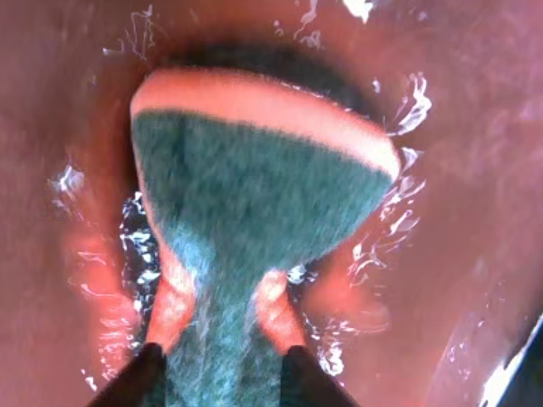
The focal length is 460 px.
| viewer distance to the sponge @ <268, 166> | 3 inches |
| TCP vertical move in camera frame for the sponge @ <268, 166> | up |
